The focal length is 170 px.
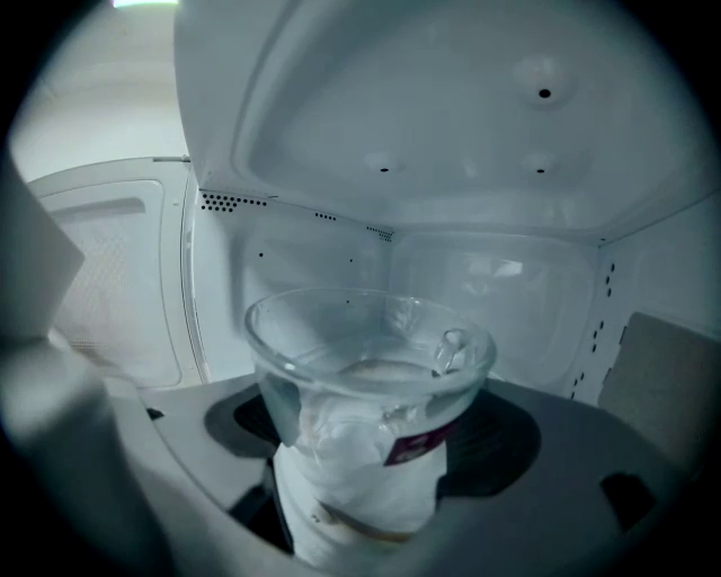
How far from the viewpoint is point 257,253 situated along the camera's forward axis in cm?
15.3

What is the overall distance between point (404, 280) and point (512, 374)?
195 millimetres

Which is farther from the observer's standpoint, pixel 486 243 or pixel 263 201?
pixel 486 243

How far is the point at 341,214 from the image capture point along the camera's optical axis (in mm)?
200

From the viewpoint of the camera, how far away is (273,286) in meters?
0.175

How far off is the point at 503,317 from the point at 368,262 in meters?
0.201

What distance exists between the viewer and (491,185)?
0.356 ft

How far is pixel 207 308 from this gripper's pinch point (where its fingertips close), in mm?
139

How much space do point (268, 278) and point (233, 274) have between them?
1.49 inches

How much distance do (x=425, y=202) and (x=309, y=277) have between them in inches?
6.37

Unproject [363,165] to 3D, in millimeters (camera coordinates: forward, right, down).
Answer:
(114, 0, -95)

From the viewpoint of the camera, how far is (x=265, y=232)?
0.153 m

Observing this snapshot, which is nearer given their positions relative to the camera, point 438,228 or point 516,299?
point 516,299

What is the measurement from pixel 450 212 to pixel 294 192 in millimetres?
161

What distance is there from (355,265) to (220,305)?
18.2 centimetres

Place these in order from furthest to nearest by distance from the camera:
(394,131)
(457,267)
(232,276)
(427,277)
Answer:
(427,277), (457,267), (232,276), (394,131)

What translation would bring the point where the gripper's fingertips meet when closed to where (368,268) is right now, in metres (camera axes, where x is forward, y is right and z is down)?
(0.164, 0.016, -0.085)

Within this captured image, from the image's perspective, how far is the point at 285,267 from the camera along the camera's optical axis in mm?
183

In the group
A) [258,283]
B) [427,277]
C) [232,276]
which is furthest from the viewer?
[427,277]

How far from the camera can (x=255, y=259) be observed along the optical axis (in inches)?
6.03

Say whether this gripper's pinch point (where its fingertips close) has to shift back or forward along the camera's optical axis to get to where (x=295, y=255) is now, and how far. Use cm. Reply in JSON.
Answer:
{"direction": "forward", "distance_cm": 8.2}

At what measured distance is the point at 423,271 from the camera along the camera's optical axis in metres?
0.243

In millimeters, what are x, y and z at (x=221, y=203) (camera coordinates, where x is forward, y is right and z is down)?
(113, -124, -75)

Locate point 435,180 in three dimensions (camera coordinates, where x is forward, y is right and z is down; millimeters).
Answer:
(126, 62, -93)

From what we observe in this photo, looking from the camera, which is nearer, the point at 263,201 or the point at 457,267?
the point at 263,201

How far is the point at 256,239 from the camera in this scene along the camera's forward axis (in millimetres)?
148

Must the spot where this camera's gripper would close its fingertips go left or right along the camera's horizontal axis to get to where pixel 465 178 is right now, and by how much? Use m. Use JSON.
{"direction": "right", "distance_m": 0.091}
